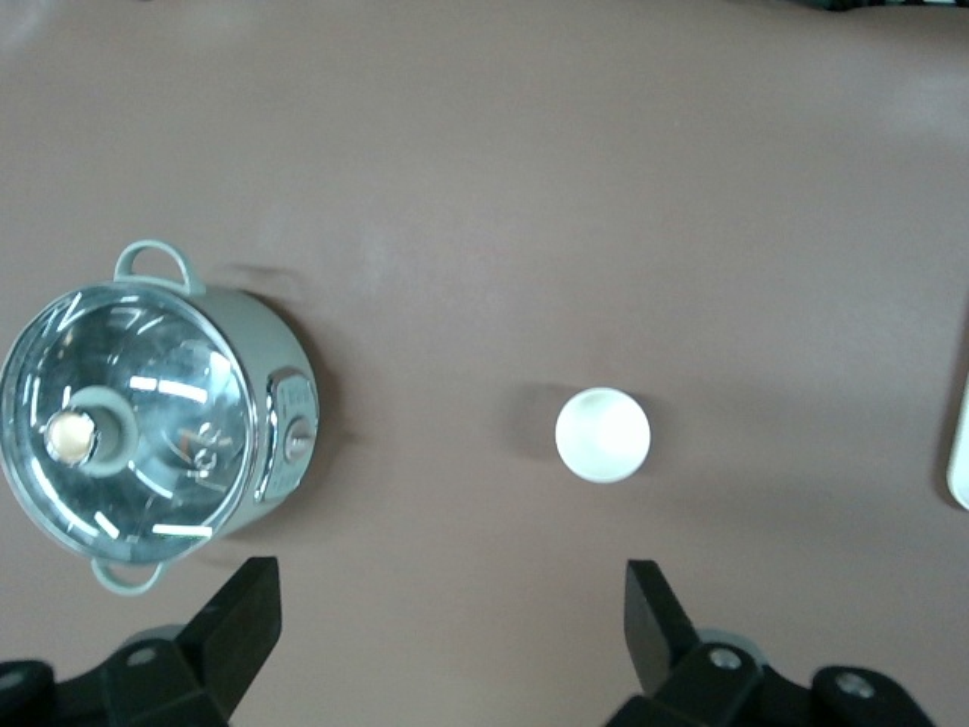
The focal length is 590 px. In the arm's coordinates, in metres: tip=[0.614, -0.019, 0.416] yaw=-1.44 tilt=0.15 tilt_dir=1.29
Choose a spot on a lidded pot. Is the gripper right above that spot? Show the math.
Lidded pot: pixel (135, 417)
Where the gripper would land: (538, 421)
Error right in the picture ≈ -0.307 m
Error up in the picture ≈ 0.021 m
Picture right, in the arm's axes = (cos(yaw), sin(yaw)) = (cos(-1.44), sin(-1.44)) = (0.130, -0.991)
Picture up, in the arm's axes = (-sin(yaw), cos(yaw)) = (0.991, 0.130)
Move = error right · picture right + error up · picture up = -0.307 · (0.130, -0.991) + 0.021 · (0.991, 0.130) = (-0.019, 0.307) m
Target = tip + move = (0.614, -0.019) + (-0.019, 0.307) = (0.595, 0.288) m
Distance to move = √((-0.019)² + 0.307²) = 0.308 m
Lined up (within 0.02 m)? 0.308 ≥ 0.02, so no
